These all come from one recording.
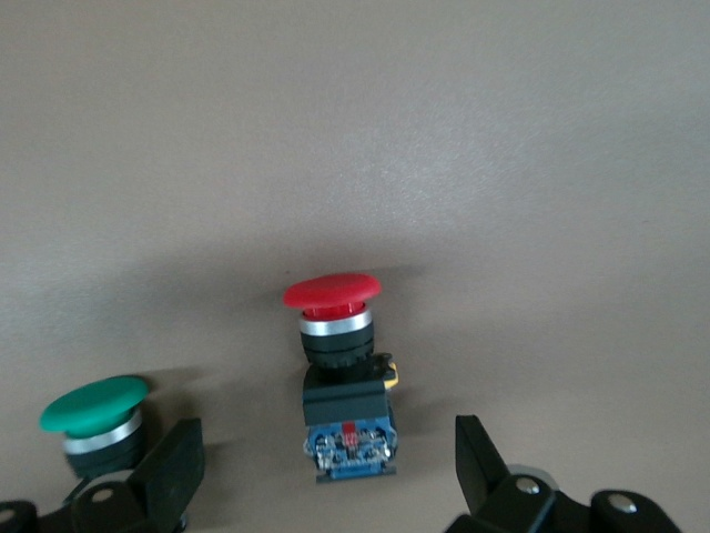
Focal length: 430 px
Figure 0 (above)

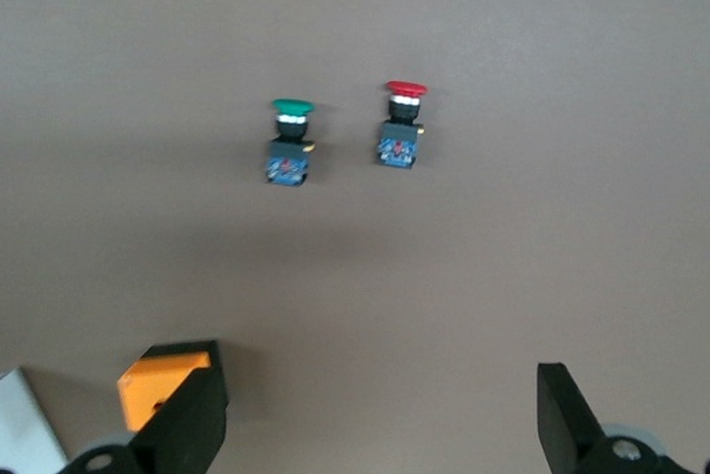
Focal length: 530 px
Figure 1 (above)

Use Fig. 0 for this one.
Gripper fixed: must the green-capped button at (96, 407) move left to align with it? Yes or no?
no
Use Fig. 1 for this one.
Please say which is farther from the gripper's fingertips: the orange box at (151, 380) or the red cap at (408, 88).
the orange box
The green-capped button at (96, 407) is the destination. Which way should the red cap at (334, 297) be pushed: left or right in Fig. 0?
left
